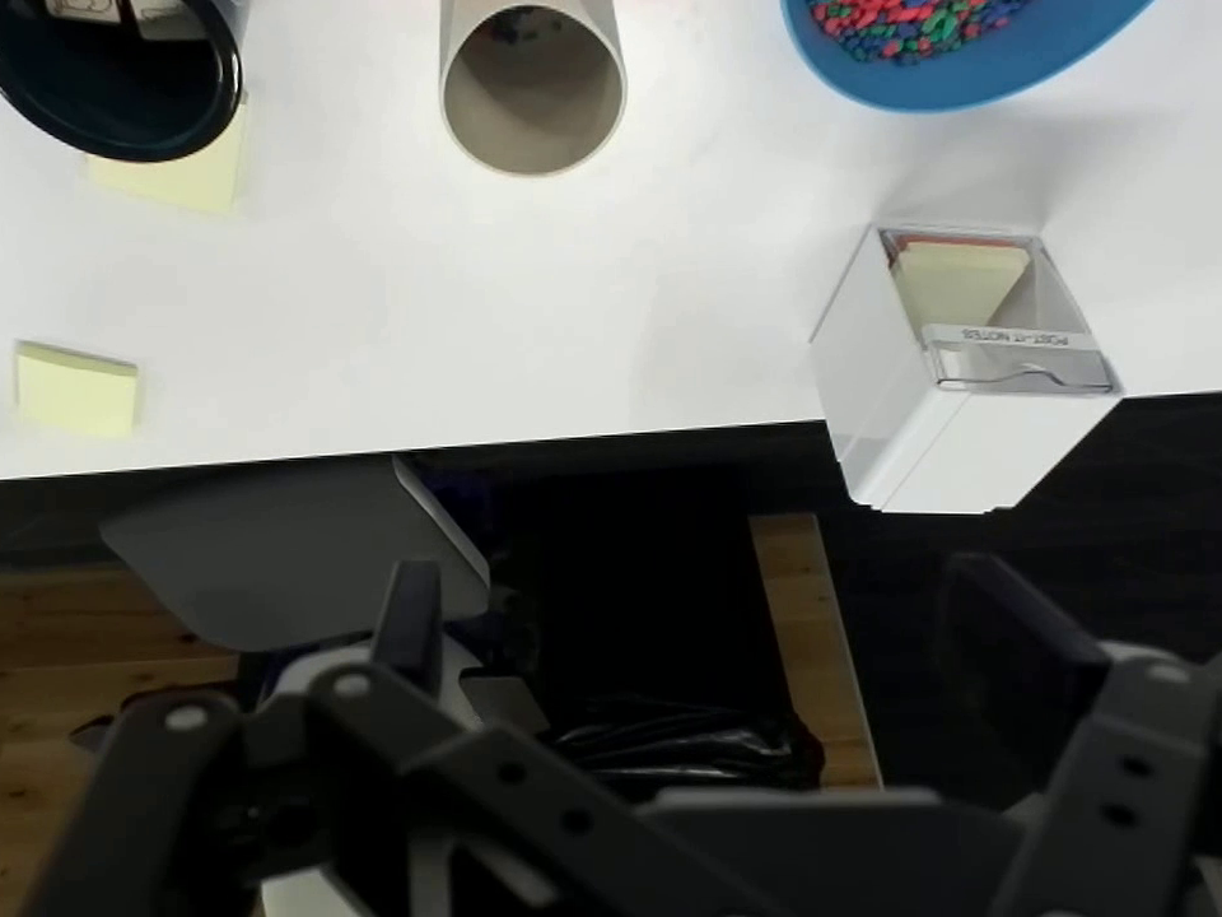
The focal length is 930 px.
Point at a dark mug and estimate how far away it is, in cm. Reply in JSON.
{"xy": [120, 102], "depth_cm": 41.9}
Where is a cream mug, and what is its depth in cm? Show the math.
Position in the image: (531, 116)
Edge pixels: (442, 88), (625, 88)
Span in pixels = 625 - 442 = 183 px
Physical span ≈ 8.4 cm
Distance = focal length * physical span / span in pixels = 930 * 8.4 / 183 = 42.7 cm
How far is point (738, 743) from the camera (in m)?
1.684
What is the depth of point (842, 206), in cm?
57.0
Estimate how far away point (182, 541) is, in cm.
142.2
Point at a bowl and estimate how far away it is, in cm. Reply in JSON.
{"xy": [971, 84], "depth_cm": 43.6}
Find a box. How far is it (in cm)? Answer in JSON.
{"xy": [978, 452], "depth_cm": 54.9}
